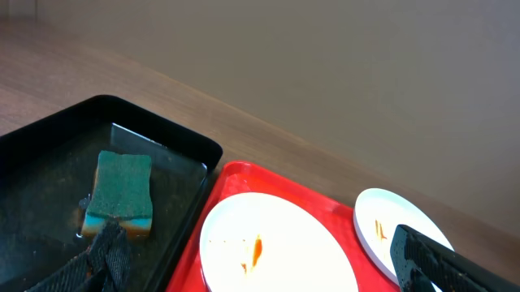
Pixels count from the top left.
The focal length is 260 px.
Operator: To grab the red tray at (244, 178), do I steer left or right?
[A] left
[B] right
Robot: A
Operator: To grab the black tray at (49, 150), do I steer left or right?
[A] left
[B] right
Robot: A
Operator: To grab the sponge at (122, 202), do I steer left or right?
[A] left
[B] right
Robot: A
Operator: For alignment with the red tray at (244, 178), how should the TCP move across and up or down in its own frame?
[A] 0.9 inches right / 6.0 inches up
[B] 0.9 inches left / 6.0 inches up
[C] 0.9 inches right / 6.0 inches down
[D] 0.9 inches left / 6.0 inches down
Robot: D
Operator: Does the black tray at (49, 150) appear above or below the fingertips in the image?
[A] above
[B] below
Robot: A
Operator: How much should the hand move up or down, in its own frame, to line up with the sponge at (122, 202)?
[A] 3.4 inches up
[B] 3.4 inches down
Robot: B
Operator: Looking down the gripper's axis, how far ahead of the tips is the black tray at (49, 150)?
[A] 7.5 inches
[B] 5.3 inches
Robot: A
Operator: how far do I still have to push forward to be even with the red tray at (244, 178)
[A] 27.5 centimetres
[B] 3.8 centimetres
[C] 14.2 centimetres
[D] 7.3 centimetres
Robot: A
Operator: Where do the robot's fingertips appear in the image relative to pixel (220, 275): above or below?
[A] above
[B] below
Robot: A
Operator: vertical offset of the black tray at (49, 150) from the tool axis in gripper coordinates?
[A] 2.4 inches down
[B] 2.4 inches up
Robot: A
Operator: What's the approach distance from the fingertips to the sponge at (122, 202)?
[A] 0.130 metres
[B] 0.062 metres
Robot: A
